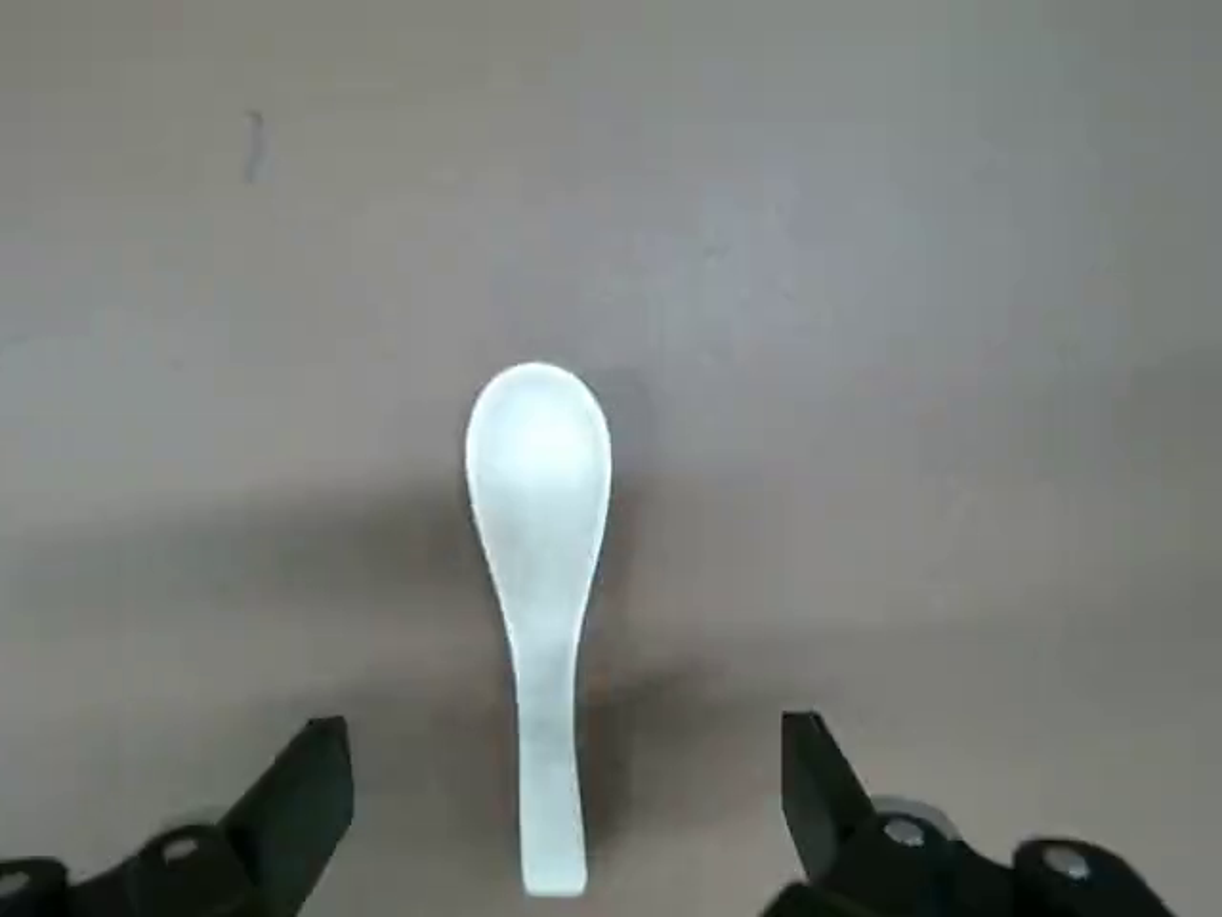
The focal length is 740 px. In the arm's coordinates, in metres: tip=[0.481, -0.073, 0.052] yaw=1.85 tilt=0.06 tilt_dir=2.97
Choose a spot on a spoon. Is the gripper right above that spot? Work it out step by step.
Spoon: pixel (539, 553)
Going straight down, the gripper lands at: (577, 663)
Error right in the image ≈ -0.009 m
Error up in the image ≈ 0.030 m
Image right, in the arm's axes = (cos(yaw), sin(yaw)) = (cos(1.85), sin(1.85)) = (-0.276, 0.961)
Image up, in the arm's axes = (-sin(yaw), cos(yaw)) = (-0.961, -0.276)
Move = error right * image right + error up * image up = -0.009 * (-0.276, 0.961) + 0.030 * (-0.961, -0.276) = (-0.026, -0.017) m
Target = tip + move = (0.481, -0.073) + (-0.026, -0.017) = (0.455, -0.090) m
Distance to move = sqrt((-0.026)^2 + (-0.017)^2) = 0.031 m
Lined up (within 0.02 m)? 0.031 >= 0.02, so no
